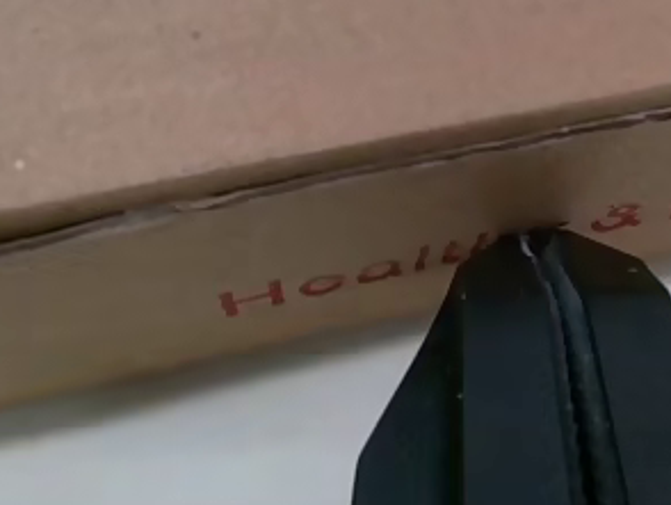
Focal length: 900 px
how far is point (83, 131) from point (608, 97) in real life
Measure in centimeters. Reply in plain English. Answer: Point (608, 97) and point (83, 131) are 4.3 centimeters apart.
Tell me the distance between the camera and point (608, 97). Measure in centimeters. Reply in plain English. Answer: The distance from the camera to point (608, 97) comes out to 7.4 centimeters.
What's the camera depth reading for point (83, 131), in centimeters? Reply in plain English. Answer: The photo places point (83, 131) at a depth of 7.4 centimeters.
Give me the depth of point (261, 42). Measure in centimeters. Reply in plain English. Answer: The distance between the lens and point (261, 42) is 7.7 centimeters.
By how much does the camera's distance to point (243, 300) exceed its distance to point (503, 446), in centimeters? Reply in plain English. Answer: Subtracting the depth of point (503, 446) from that of point (243, 300) gives 3.0 centimeters.
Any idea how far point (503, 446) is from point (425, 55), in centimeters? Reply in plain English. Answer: Between point (503, 446) and point (425, 55), the distance is 3.3 centimeters.
